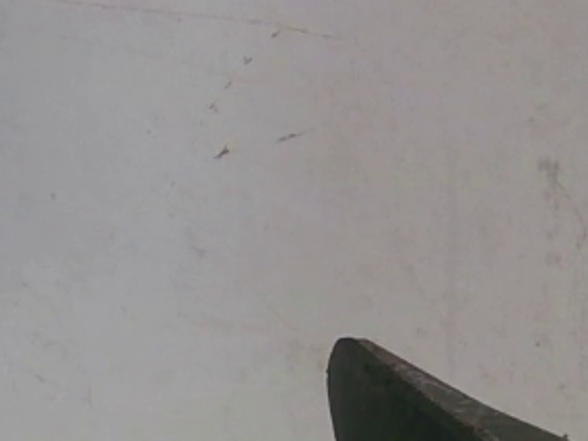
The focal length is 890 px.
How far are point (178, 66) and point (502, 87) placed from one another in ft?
0.495

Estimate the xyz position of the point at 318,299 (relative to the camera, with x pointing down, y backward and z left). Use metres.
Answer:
(0.033, -0.374, -0.008)

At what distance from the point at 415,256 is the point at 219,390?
0.343ft

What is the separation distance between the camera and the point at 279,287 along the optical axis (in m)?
0.368

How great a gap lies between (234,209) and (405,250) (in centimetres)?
7.6

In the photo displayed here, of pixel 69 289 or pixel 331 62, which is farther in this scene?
pixel 331 62

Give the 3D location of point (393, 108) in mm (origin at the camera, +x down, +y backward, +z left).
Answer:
(-49, -410, -40)

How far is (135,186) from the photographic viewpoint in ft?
1.165

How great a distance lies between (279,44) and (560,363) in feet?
0.593

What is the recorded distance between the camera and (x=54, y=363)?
1.066 ft

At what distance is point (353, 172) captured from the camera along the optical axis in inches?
15.54

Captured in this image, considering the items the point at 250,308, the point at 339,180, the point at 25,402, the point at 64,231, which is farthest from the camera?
the point at 339,180

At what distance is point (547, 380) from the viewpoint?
0.405m

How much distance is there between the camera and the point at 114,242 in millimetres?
346

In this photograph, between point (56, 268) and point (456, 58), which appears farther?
point (456, 58)

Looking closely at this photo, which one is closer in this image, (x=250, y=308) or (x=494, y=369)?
(x=250, y=308)

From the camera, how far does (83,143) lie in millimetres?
351

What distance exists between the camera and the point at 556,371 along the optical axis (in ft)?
1.336

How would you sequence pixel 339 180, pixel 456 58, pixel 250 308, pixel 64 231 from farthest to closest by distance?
pixel 456 58, pixel 339 180, pixel 250 308, pixel 64 231

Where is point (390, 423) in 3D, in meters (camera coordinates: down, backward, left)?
(0.028, -0.125, -0.012)

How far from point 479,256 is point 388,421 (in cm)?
28.8

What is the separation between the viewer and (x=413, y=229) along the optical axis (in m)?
0.399

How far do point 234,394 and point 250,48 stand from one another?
148 millimetres
